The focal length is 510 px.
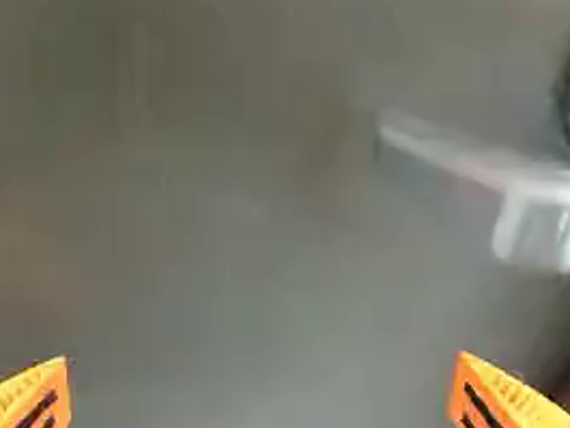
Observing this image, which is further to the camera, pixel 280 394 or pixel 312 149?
pixel 280 394

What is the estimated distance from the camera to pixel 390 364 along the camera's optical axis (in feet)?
0.818

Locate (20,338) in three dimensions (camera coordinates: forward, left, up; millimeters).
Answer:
(178, 97, -46)

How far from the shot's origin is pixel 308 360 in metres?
0.230

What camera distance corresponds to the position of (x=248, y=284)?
0.194 metres

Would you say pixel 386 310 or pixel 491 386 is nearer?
pixel 491 386

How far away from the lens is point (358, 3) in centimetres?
14.8

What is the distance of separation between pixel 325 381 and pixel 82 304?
0.403ft

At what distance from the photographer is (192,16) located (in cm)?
13.7

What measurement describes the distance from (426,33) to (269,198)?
0.069m

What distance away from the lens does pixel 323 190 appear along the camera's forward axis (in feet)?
0.588

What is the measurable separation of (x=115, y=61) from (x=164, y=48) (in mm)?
13

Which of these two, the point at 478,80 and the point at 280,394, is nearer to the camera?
the point at 478,80

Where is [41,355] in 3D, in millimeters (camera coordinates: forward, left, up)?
(185, 93, -54)

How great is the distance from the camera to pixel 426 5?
0.503 feet

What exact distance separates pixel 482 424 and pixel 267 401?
10.9 cm

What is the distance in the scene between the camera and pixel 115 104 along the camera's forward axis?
0.142 metres

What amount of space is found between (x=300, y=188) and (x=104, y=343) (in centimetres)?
9.6

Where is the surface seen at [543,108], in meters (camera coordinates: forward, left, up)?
(0.187, -0.088, 0.036)

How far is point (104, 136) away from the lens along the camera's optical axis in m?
0.147

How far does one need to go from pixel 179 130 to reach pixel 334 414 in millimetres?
179
